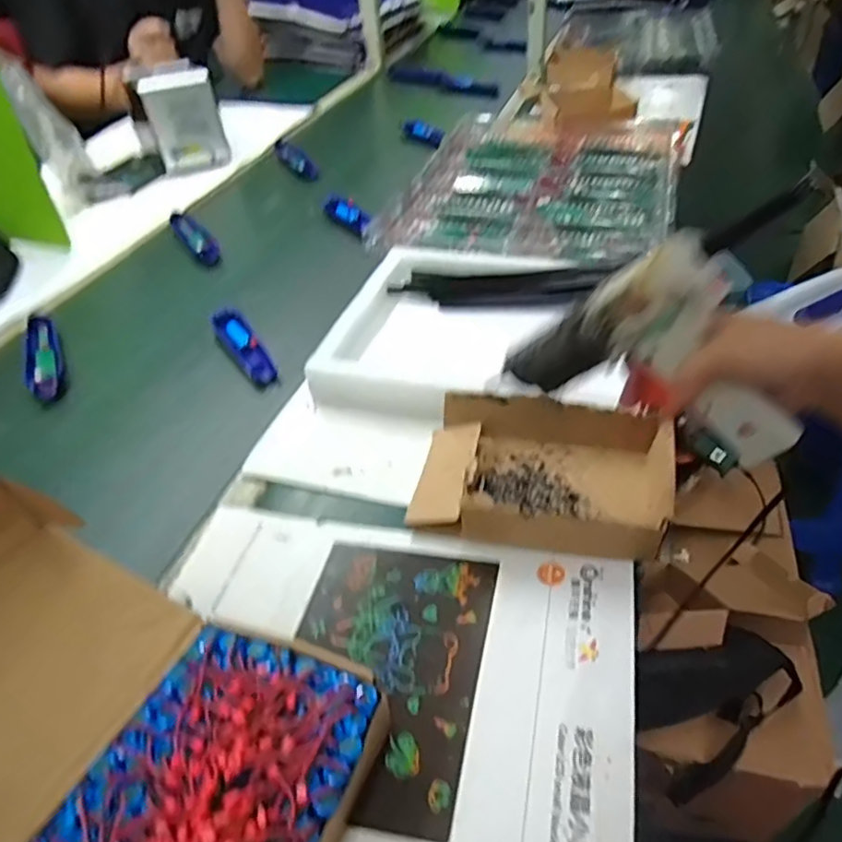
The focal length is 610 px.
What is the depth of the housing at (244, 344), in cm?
74.8
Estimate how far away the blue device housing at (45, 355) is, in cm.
72.4
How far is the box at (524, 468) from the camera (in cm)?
55.0
